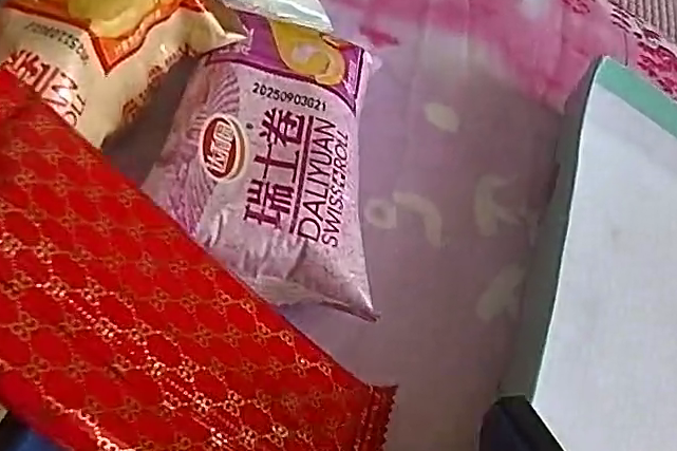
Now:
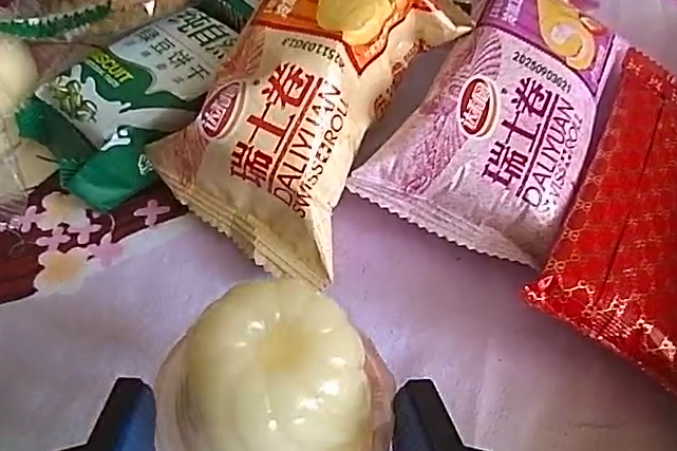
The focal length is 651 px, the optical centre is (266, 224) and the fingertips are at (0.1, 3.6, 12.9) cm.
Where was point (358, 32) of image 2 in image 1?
[109, 23]
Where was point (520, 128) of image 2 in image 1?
[277, 160]
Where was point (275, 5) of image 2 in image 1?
out of view
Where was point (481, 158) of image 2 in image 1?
[238, 201]
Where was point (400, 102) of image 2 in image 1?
[154, 113]
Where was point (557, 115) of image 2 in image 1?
[316, 138]
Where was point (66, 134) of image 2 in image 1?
out of view
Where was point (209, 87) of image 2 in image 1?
out of view
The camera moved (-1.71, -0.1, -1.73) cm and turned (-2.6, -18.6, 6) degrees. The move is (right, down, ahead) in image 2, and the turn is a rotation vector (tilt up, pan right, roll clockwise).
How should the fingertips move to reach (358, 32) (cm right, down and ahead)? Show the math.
Match in image 1: (109, 23)
Lens distortion: too large to triangulate
Depth ≈ 16.3 cm
Right of the camera ≈ 2.4 cm
Down from the camera ≈ -5.0 cm
From the fingertips = (right, down, depth) - fingertips = (2.4, -5.0, 16.3) - (0.1, 3.6, 12.9) = (2.3, -8.6, 3.4) cm
Between the fingers? no
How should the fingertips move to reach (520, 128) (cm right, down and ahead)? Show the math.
Match in image 1: (277, 160)
Lens distortion: too large to triangulate
Depth ≈ 16.7 cm
Right of the camera ≈ 6.9 cm
Down from the camera ≈ -2.6 cm
From the fingertips = (right, down, depth) - fingertips = (6.9, -2.6, 16.7) - (0.1, 3.6, 12.9) = (6.8, -6.2, 3.8) cm
Between the fingers? no
